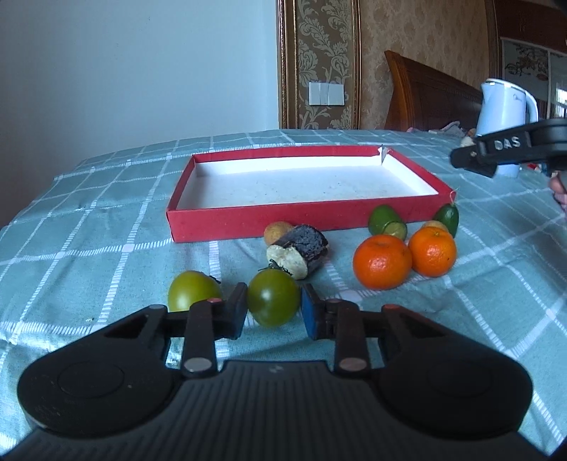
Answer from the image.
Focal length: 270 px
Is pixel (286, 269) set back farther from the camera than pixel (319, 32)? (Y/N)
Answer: N
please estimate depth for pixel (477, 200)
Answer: It's roughly 0.319 m from the lens.
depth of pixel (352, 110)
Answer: About 1.006 m from the camera.
